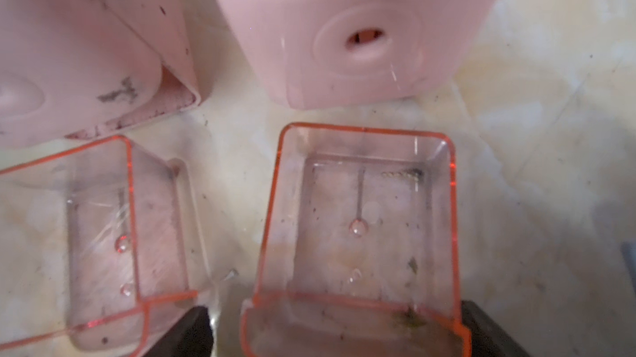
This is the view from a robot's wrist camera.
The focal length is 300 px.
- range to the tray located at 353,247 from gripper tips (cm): 2.7
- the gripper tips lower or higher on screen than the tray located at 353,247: lower
